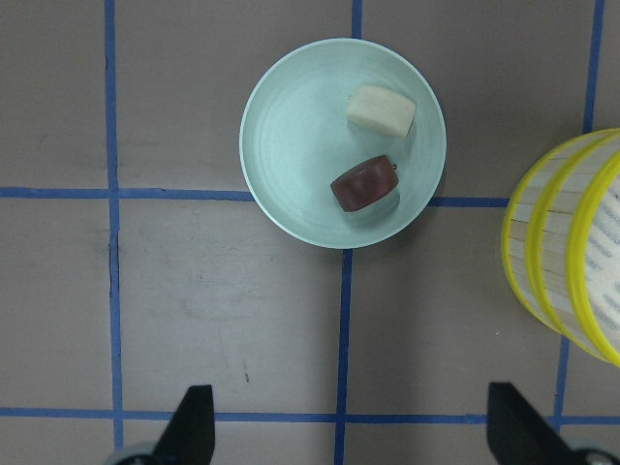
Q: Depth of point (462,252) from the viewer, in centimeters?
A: 47.3 cm.
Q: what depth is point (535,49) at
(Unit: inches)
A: 17.7 in.
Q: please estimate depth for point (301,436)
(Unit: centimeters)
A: 49.0 cm.
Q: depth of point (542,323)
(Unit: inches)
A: 18.9 in.
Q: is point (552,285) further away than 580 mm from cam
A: No.
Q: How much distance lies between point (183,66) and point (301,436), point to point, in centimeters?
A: 40.6 cm.
